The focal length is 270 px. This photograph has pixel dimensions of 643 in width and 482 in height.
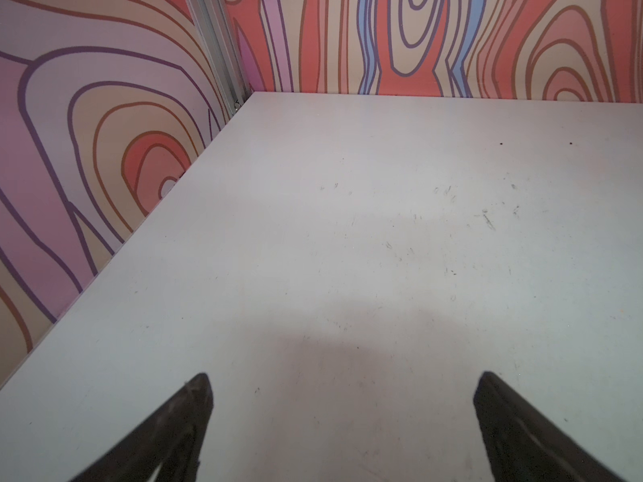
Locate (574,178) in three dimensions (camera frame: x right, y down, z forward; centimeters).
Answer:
(23.4, -5.4, 23.0)

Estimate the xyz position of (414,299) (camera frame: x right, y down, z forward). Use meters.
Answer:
(0.065, 0.038, 0.183)

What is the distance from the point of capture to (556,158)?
0.248 m

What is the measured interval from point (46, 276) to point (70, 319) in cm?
6.6

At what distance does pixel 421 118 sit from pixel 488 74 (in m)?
0.127

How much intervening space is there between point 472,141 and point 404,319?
0.214 m

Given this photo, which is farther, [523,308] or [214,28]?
[214,28]

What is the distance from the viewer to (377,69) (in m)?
0.380

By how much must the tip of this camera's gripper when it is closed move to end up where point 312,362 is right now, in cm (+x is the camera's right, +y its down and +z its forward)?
(-1.2, 2.0, 7.2)

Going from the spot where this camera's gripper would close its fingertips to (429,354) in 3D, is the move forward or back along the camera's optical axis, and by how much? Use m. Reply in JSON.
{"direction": "forward", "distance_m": 0.065}

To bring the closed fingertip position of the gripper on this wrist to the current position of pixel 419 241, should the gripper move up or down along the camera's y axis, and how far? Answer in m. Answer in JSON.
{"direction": "up", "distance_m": 0.049}

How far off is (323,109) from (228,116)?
183 millimetres

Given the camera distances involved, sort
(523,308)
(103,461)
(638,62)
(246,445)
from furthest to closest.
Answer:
(638,62) → (523,308) → (246,445) → (103,461)

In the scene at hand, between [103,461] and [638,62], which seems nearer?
[103,461]

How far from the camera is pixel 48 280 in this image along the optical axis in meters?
0.247

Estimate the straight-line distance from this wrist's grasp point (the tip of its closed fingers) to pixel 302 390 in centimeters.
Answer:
7.3

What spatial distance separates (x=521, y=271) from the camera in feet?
0.601

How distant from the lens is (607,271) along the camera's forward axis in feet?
0.571

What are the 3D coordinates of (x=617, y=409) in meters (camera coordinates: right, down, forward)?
(0.156, 0.083, 0.131)

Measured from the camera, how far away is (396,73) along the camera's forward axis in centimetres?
37.6

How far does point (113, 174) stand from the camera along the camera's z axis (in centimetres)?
29.4

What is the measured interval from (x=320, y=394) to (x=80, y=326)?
0.581 feet

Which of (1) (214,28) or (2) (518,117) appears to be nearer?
(2) (518,117)

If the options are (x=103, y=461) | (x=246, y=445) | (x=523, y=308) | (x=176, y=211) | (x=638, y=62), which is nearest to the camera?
(x=103, y=461)

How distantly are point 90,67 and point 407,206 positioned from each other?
314 millimetres

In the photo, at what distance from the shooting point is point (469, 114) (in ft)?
1.021

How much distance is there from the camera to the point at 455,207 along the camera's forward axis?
0.227m
